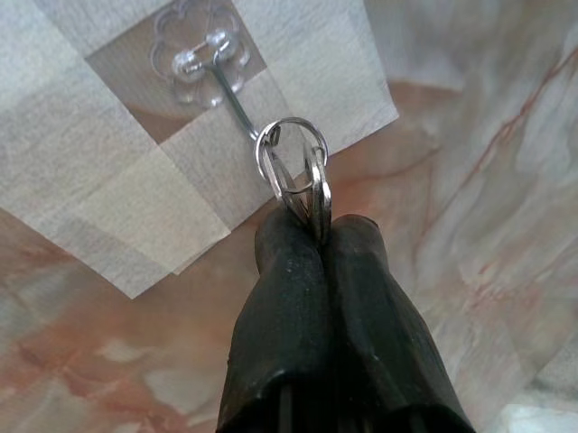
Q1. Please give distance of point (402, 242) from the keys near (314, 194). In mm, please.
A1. 80

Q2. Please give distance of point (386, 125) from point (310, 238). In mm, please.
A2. 53

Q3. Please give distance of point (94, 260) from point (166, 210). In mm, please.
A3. 23

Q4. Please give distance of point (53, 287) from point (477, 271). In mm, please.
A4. 225

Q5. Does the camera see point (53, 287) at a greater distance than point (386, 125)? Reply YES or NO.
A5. NO

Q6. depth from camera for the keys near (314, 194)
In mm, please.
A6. 101

